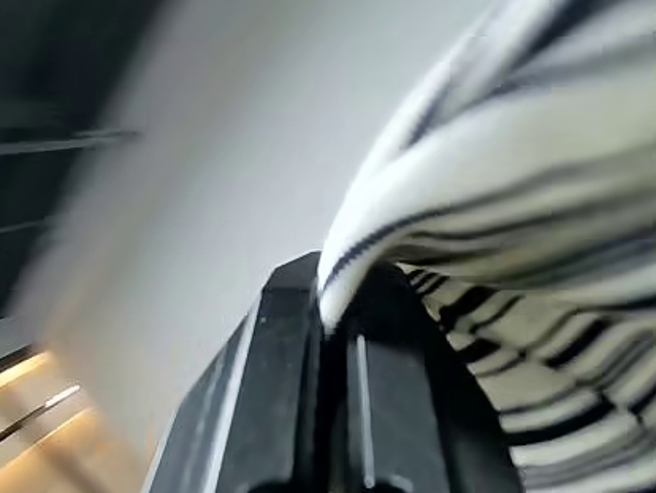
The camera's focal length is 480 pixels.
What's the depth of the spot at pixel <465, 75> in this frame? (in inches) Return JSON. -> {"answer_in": 2.4}
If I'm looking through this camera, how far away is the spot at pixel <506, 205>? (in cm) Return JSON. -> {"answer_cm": 6.5}
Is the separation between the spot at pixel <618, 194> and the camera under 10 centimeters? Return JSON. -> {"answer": true}
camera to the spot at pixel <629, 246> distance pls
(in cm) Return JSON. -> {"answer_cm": 6.9}
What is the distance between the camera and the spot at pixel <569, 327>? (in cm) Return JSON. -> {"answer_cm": 8.8}
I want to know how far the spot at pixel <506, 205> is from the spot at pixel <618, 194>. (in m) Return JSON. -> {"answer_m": 0.015}
